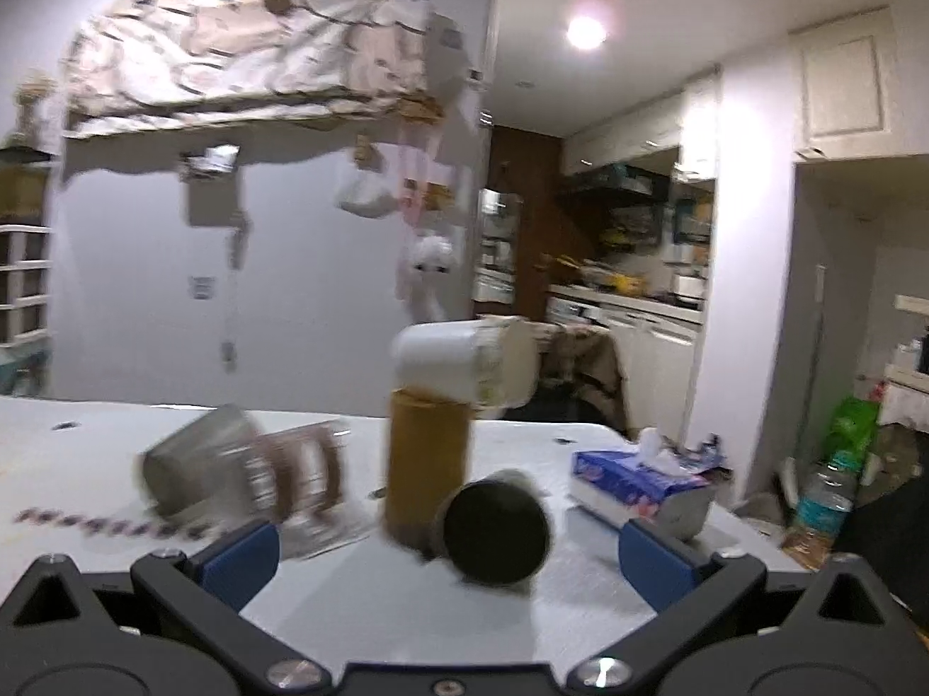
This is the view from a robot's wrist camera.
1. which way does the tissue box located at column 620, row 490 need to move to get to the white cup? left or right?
Left
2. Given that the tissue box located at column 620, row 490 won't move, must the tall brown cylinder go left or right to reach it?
Right
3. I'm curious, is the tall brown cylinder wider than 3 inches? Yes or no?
No
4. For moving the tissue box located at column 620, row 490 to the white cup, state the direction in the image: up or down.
Up
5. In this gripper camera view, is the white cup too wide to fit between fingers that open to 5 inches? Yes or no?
No
